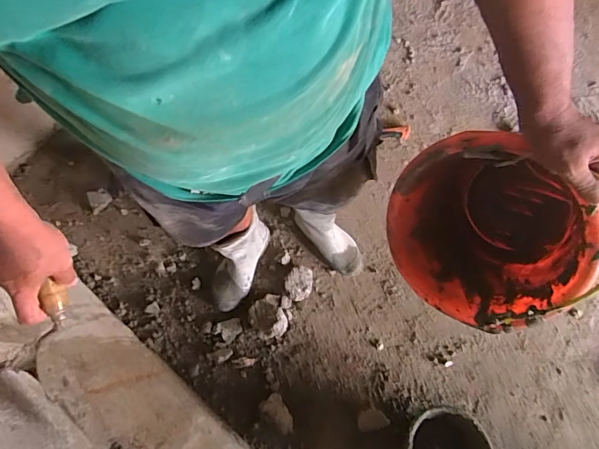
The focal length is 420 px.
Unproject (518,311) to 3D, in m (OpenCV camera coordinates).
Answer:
(0.313, 0.124, 0.575)

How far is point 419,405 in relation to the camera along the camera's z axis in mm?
1115

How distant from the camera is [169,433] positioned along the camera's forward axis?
83.4 cm

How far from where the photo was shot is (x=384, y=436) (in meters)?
1.099

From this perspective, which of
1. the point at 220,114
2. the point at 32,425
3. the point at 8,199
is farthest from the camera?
the point at 32,425

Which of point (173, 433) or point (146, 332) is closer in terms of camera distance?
point (173, 433)

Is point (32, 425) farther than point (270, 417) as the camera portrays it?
No

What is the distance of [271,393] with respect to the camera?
3.772 feet

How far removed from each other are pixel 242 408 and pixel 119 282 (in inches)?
20.33

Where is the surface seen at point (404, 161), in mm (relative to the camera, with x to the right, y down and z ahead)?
(347, -207, 1376)

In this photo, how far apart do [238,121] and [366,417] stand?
1050 mm

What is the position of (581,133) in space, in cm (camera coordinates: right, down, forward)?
(30.4, -9.7, 43.9)

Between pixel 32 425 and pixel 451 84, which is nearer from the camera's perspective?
pixel 32 425

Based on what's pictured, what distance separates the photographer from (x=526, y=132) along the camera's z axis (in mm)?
478

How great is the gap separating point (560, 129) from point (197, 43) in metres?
0.395

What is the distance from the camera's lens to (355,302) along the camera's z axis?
122.9 cm

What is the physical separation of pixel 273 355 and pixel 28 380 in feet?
2.109

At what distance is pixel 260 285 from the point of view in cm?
124.9

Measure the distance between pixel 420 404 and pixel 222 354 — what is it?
0.571 m

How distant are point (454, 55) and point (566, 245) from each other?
1070 mm

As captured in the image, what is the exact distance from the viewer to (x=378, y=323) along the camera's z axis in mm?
1207

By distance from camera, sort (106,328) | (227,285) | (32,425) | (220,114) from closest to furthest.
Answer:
1. (220,114)
2. (32,425)
3. (106,328)
4. (227,285)

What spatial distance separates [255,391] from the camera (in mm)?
1157
